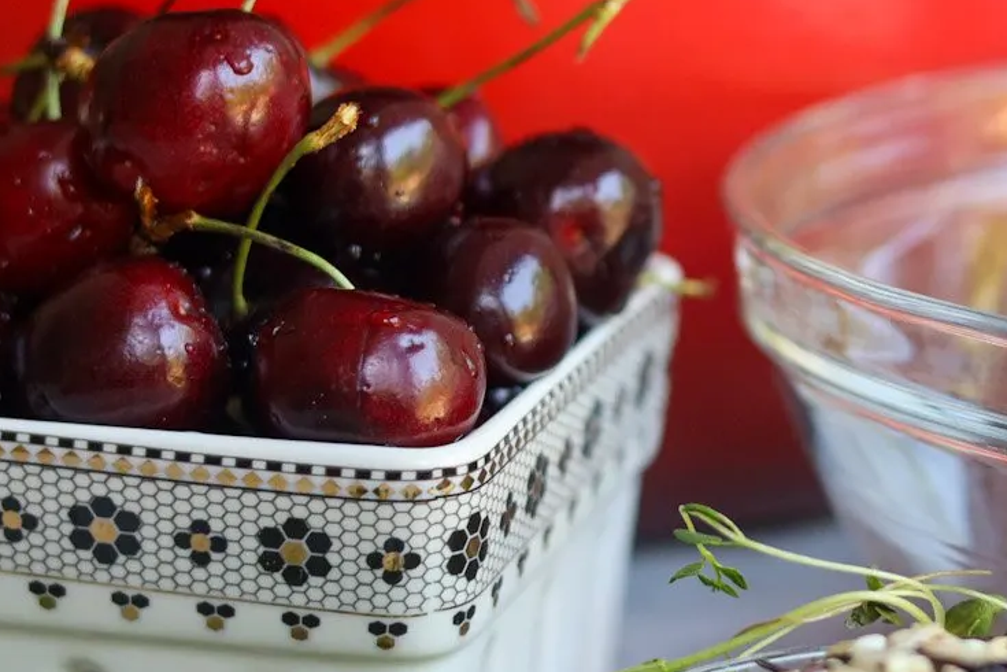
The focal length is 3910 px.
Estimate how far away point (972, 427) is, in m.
0.52
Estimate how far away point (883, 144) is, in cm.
62.6
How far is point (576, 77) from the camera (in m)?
0.60
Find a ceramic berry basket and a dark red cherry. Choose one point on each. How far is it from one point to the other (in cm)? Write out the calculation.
Ceramic berry basket: at (169, 564), depth ≈ 49.0 cm
Dark red cherry: at (362, 370), depth ≈ 48.0 cm
Difference across the image ≈ 3.5 cm
Depth difference = 49.0 - 48.0 = 1.0 cm
Straight-line distance = √(difference across the image² + depth difference²) = √(3.5² + 1.0²) = 3.6 cm
